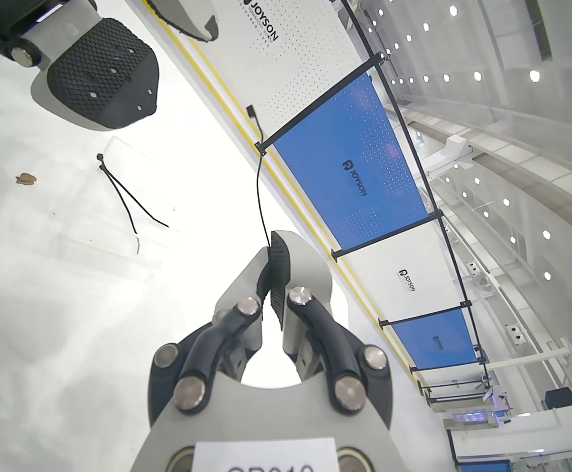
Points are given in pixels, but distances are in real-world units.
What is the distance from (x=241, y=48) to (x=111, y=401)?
2.135 meters

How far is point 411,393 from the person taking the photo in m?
2.904

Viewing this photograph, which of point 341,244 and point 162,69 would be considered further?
point 341,244

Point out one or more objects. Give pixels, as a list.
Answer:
- zip tie [258,178]

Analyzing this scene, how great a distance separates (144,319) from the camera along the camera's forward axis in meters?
0.201

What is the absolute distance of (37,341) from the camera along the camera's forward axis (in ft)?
0.462

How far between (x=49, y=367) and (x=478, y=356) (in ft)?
14.831

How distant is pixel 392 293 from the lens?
106.93 inches

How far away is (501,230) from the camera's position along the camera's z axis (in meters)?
4.133

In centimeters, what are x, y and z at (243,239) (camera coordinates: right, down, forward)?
(-4.9, 0.8, 35.4)

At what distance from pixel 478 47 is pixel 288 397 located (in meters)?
5.196

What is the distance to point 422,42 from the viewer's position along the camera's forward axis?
3.712 m

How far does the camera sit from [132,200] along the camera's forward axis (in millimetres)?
234

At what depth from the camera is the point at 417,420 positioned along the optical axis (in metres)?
2.671

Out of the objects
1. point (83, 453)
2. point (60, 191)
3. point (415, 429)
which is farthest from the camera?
point (415, 429)

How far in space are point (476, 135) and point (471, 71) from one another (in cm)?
108.2

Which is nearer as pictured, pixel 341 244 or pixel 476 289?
pixel 341 244

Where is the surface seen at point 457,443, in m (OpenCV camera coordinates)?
(3.371, 3.692, 3.430)
